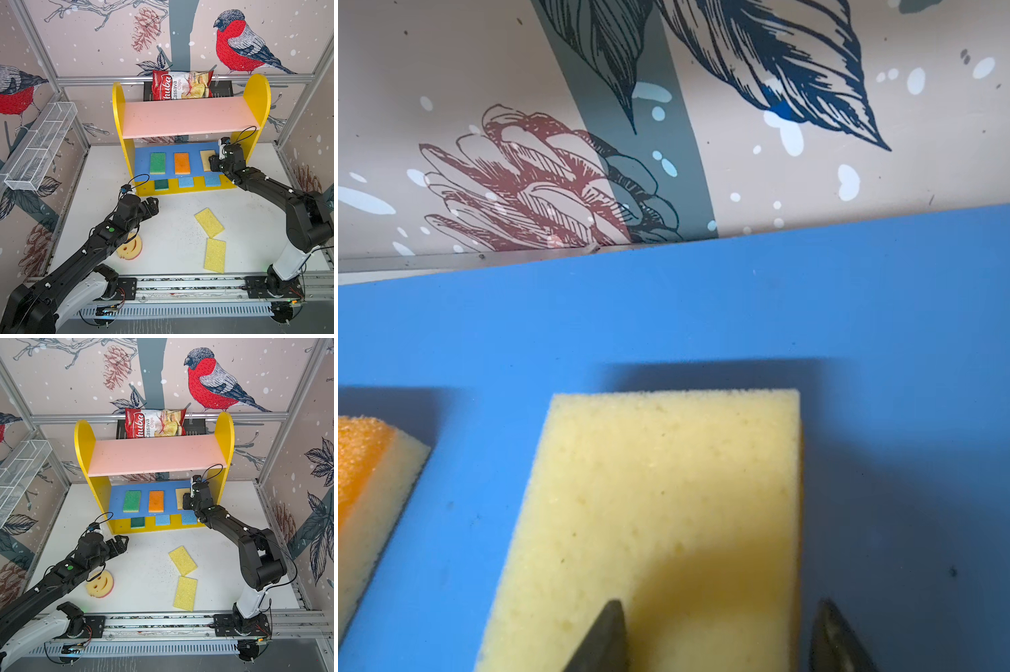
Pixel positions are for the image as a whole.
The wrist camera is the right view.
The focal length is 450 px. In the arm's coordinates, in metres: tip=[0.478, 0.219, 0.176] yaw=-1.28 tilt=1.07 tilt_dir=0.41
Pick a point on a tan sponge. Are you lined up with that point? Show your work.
Tan sponge: pixel (662, 499)
Where the gripper would land if it went straight down: (713, 622)
Gap right in the image ≈ -0.011 m
Gap up in the image ≈ 0.024 m
Image right, in the arm's axes = (cos(yaw), sin(yaw)) = (cos(-1.28), sin(-1.28)) = (0.287, -0.958)
Image up, in the arm's axes = (-sin(yaw), cos(yaw)) = (0.958, 0.287)
Move = gap right × image right + gap up × image up = -0.011 × (0.287, -0.958) + 0.024 × (0.958, 0.287) = (0.020, 0.017) m
Goal = tip + move = (0.478, 0.219) + (0.020, 0.017) = (0.498, 0.236) m
Distance to move = √(0.020² + 0.017²) = 0.026 m
Lined up (within 0.02 m)? 0.026 ≥ 0.02, so no
